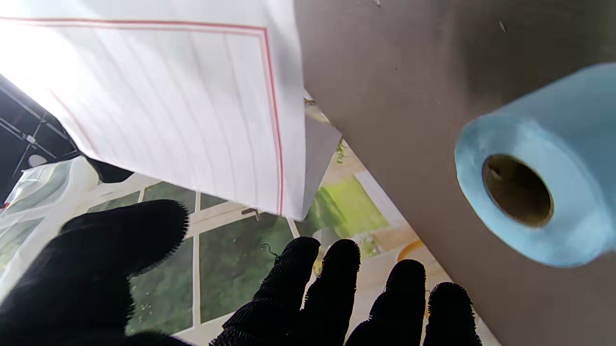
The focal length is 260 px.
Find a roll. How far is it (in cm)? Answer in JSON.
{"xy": [539, 168], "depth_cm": 11.8}
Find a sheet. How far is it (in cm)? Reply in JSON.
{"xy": [182, 110], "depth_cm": 15.9}
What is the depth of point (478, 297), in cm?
36.4
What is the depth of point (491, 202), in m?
0.158
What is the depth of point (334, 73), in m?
0.555
